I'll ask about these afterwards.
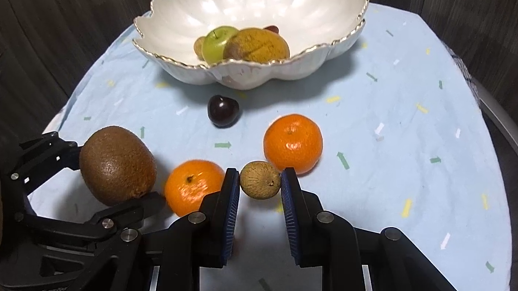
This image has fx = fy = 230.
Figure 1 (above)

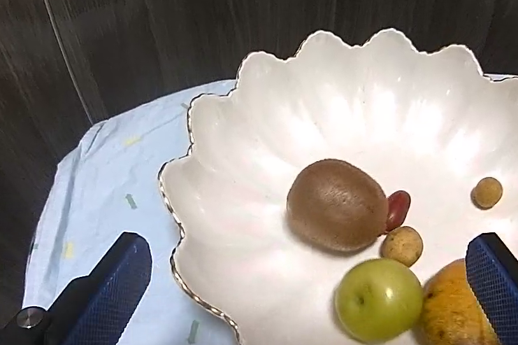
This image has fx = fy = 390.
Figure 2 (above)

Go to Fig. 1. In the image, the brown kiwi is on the left.
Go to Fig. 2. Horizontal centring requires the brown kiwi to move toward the left.
